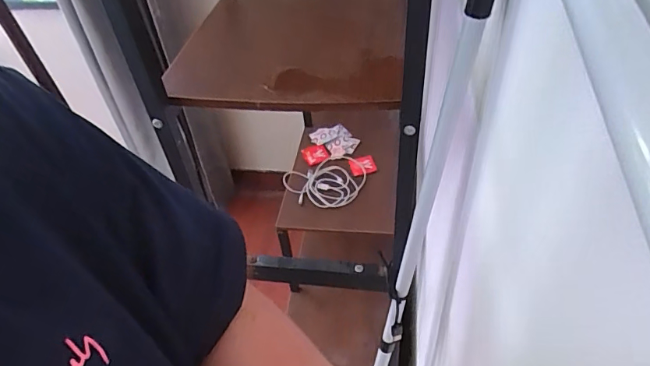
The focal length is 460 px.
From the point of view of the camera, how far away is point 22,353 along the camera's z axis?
198mm

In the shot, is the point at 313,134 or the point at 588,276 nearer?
the point at 588,276

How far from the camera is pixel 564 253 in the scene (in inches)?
20.89

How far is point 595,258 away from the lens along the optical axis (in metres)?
0.517

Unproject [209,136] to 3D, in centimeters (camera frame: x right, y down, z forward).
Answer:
(-45.9, -18.4, 180.6)

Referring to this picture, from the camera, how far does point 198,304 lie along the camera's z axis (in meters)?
0.328

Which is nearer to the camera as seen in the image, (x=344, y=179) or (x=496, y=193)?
(x=496, y=193)

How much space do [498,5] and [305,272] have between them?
0.446 meters

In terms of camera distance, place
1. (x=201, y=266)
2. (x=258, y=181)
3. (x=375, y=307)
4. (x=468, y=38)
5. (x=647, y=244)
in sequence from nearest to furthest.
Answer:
1. (x=201, y=266)
2. (x=468, y=38)
3. (x=647, y=244)
4. (x=375, y=307)
5. (x=258, y=181)

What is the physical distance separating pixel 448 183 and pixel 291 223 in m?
0.574

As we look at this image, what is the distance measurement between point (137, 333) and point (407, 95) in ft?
2.851

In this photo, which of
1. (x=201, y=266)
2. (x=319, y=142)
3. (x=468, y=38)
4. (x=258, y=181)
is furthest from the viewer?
(x=258, y=181)

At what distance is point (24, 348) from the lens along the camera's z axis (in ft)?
0.653

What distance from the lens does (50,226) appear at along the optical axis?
0.763 feet

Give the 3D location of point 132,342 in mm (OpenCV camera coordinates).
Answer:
(-106, 88, 250)

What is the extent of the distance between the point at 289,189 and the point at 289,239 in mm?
120

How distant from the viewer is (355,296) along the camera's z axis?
1.129 meters

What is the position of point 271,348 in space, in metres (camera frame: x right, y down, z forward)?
(-0.043, 0.132, 0.363)

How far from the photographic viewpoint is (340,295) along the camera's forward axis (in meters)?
1.139

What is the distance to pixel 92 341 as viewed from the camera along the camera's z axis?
223mm

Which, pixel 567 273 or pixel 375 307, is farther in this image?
pixel 375 307

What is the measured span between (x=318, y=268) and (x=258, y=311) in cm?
30.2
